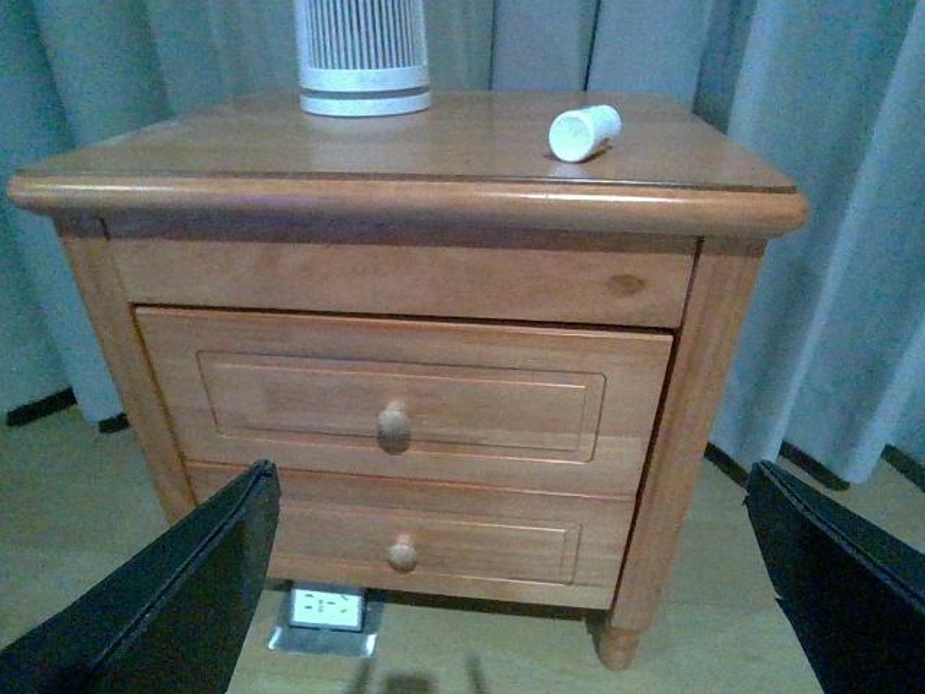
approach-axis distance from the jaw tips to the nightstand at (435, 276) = 264 mm
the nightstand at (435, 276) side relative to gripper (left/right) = left
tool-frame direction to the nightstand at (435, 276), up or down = down
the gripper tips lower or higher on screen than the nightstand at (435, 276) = lower
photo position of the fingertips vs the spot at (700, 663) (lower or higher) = higher
